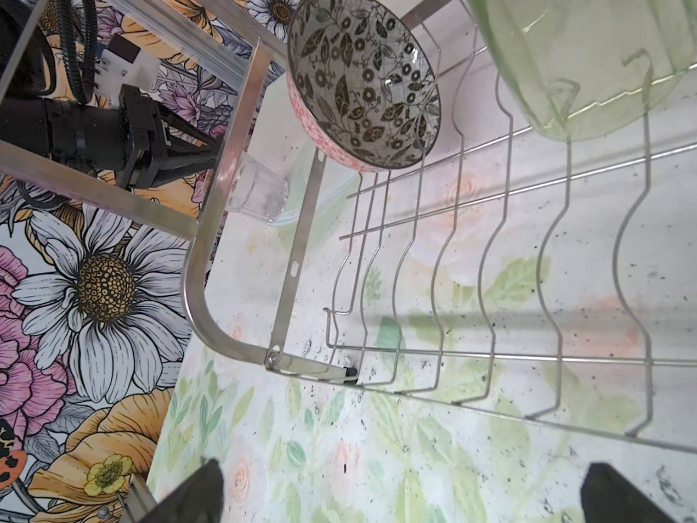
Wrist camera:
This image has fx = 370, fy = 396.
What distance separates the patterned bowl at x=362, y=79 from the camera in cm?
Relative to the camera, the patterned bowl at x=362, y=79 sits at a depth of 29.5 cm.
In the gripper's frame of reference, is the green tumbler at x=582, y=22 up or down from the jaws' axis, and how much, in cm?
For the arm to point straight at the green tumbler at x=582, y=22, its up/down shift in gripper coordinates is 10.4 cm up.
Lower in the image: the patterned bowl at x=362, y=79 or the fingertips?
The fingertips are lower in the image.
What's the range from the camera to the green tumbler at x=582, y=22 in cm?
Along the camera's viewing axis, the green tumbler at x=582, y=22 is 13.5 cm out.
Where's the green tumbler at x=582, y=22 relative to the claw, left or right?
From the hand's current position, the green tumbler at x=582, y=22 is to the right.
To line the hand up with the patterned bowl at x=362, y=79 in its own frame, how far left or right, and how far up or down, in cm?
To center the patterned bowl at x=362, y=79 on the tool axis, the gripper moves 2.9 cm left and 8.4 cm up.
